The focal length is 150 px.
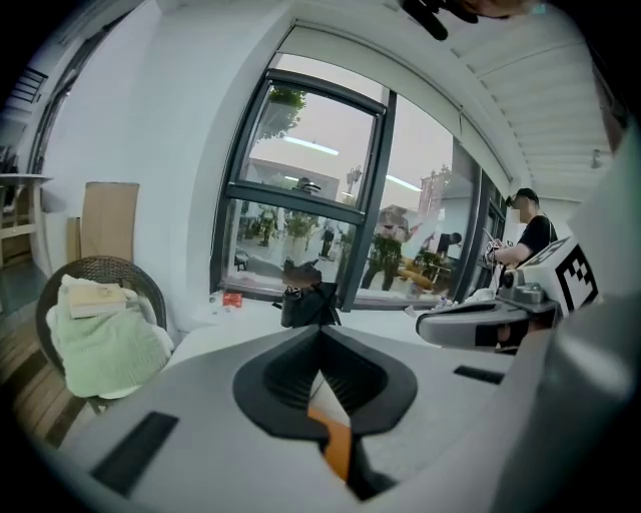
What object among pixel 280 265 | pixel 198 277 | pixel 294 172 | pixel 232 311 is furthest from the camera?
pixel 280 265

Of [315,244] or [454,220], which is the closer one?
[315,244]

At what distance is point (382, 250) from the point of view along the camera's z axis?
112.4 centimetres

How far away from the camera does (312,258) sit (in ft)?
3.48

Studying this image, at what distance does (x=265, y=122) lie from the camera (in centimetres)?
74.1

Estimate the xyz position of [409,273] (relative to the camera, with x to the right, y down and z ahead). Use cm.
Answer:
(82.8, 17.3, 126.3)

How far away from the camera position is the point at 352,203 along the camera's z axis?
38.51 inches

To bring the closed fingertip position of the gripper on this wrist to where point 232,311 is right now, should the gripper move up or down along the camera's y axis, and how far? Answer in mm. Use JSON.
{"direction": "down", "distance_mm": 266}

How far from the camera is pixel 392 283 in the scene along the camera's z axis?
4.062 feet

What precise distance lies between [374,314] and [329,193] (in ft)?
3.15

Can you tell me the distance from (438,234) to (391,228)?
62.6 centimetres

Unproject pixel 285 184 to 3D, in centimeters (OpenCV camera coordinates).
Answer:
(-20.1, -42.6, 87.0)

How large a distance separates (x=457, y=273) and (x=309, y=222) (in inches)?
74.40

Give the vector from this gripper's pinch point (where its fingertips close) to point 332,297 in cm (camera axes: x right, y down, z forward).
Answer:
(6.3, 17.5, 67.6)

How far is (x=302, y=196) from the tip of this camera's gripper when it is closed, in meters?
0.85

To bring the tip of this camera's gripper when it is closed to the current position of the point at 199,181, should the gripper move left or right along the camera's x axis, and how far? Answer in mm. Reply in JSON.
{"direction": "left", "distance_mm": 518}

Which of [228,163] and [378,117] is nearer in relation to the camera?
[228,163]

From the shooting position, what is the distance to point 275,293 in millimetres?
997

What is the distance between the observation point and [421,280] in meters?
1.33

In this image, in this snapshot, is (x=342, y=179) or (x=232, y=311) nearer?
(x=232, y=311)

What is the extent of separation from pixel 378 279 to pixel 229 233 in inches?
45.62

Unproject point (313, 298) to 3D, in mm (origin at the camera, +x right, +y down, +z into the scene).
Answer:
(-25, 233, 782)

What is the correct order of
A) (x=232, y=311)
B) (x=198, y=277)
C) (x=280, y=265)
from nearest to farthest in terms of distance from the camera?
1. (x=198, y=277)
2. (x=232, y=311)
3. (x=280, y=265)

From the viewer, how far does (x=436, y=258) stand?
1.31 meters

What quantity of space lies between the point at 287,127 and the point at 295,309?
1.08 metres

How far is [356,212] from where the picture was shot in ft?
3.11

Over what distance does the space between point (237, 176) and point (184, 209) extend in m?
0.39
